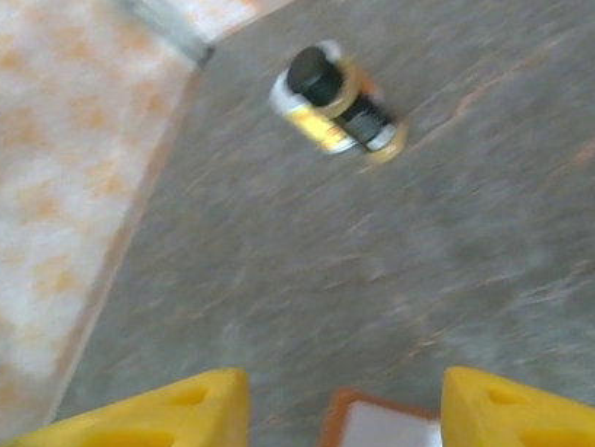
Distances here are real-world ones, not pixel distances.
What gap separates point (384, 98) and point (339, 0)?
0.215 metres

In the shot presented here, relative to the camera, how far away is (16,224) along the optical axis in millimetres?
713

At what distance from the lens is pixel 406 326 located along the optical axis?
36.1 cm

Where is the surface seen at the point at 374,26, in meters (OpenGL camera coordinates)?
(0.078, 0.200, -0.562)

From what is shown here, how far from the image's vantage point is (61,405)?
0.627 metres

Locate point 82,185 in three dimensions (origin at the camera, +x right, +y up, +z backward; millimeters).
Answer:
(-282, 51, -771)

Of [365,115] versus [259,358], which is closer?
[365,115]

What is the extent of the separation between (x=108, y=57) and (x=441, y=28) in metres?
0.518

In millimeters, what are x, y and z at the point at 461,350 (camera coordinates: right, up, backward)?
(95, -72, -325)

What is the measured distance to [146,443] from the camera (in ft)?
0.248

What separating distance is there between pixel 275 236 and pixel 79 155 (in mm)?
393

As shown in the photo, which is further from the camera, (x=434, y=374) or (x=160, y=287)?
(x=160, y=287)

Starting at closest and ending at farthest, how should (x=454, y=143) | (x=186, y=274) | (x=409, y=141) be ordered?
(x=454, y=143)
(x=409, y=141)
(x=186, y=274)

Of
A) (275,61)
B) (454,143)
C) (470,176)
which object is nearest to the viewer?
(470,176)

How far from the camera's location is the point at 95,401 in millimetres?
581

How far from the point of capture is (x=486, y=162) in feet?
1.236

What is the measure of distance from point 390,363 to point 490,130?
17.3 centimetres

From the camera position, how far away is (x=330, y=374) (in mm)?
387

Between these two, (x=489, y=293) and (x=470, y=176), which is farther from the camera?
(x=470, y=176)

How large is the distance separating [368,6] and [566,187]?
0.348m

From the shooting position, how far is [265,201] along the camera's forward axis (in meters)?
0.544

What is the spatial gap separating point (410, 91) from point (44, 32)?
0.530 metres

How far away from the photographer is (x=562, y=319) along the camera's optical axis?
29.2 centimetres
